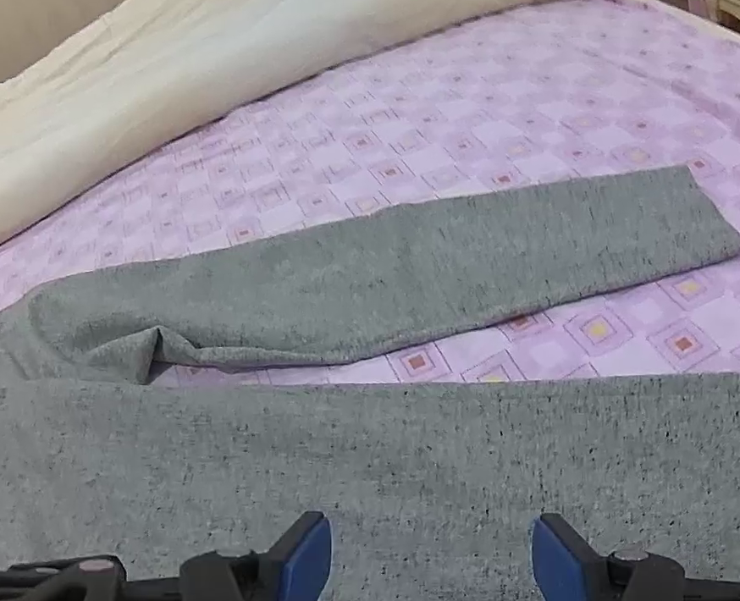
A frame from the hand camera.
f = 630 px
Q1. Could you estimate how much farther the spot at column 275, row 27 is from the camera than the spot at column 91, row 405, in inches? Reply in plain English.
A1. The spot at column 275, row 27 sits 15 inches further back.

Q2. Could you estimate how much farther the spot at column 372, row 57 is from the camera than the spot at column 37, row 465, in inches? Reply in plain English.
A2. The spot at column 372, row 57 sits 16 inches further back.

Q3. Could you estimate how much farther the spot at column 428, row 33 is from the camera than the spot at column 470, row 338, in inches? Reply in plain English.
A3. The spot at column 428, row 33 sits 17 inches further back.

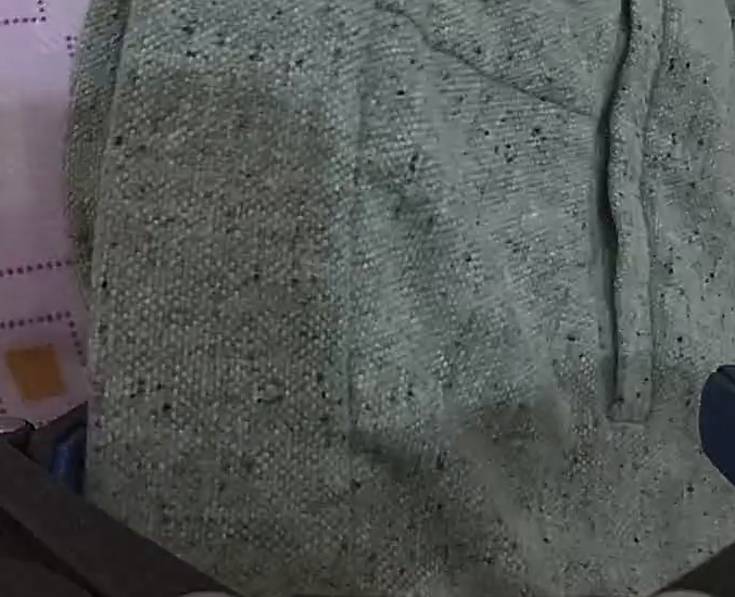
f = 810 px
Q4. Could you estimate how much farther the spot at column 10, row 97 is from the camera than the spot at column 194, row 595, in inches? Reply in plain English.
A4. The spot at column 10, row 97 sits 3 inches further back.

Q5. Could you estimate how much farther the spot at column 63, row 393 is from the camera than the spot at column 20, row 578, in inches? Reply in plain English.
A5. The spot at column 63, row 393 sits 3 inches further back.

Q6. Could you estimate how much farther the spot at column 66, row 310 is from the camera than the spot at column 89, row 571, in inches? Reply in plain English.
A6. The spot at column 66, row 310 sits 3 inches further back.

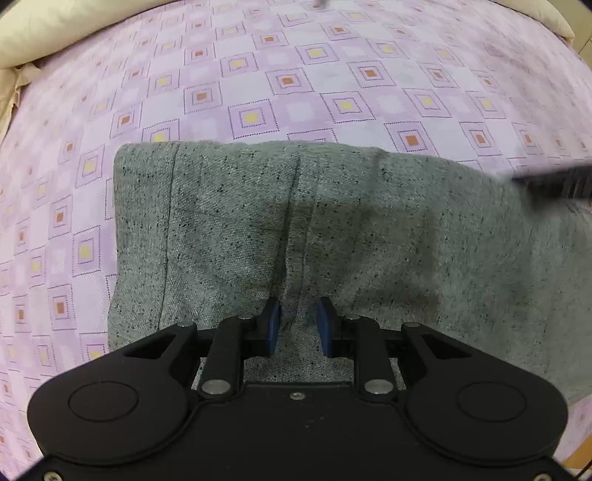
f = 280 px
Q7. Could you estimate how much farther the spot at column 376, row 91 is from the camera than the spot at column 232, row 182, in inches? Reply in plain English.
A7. The spot at column 376, row 91 sits 3 inches further back.

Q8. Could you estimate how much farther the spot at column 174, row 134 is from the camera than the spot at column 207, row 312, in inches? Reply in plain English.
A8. The spot at column 174, row 134 sits 2 inches further back.

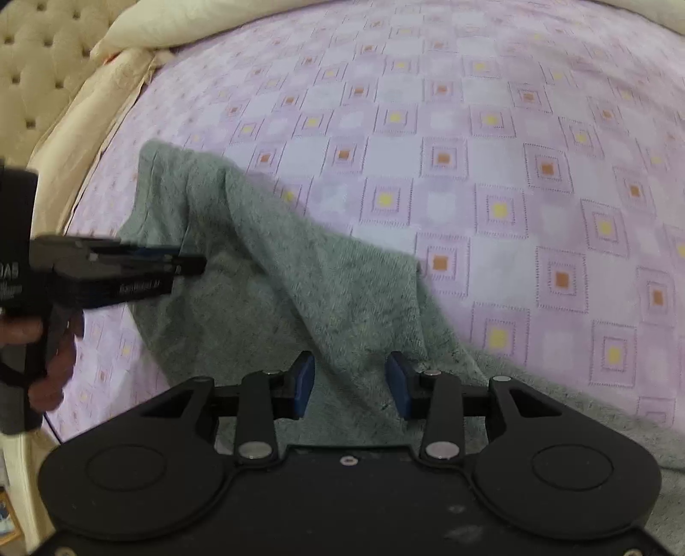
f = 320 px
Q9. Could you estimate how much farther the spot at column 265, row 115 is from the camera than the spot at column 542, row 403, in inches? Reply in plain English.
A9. The spot at column 265, row 115 sits 9 inches further back.

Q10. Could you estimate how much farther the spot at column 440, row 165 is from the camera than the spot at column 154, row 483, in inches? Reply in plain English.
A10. The spot at column 440, row 165 sits 7 inches further back.

